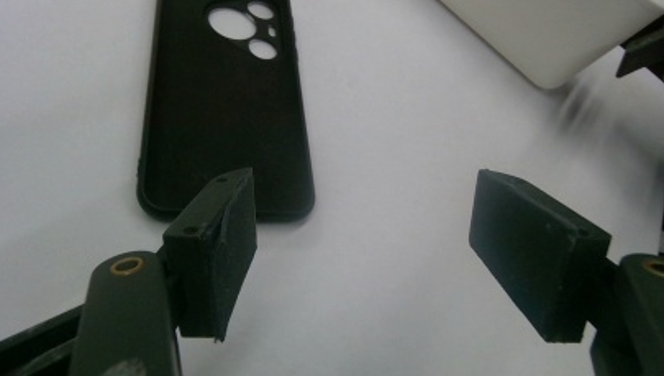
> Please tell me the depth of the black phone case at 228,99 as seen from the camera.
Approximately 7.5 in.
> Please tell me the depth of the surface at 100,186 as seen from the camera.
Approximately 5.9 in.
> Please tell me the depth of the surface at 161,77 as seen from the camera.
Approximately 7.2 in.
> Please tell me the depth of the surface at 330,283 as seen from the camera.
Approximately 6.6 in.
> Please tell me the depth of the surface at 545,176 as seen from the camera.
Approximately 10.6 in.
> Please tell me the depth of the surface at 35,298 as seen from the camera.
Approximately 4.9 in.
